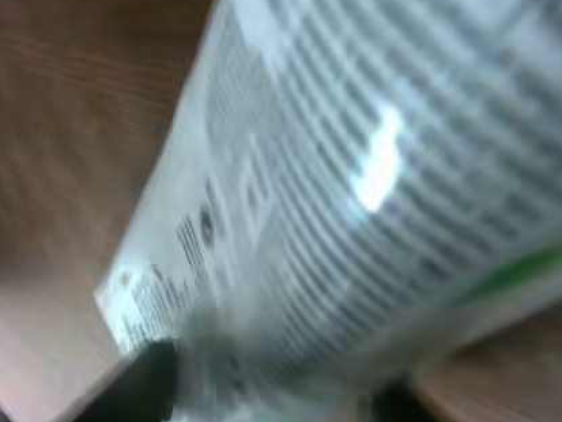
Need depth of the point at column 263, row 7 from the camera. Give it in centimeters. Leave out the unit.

8.1

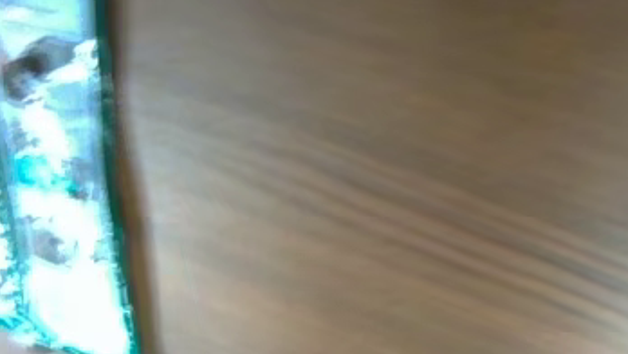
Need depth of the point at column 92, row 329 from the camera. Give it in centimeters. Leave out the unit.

37.1

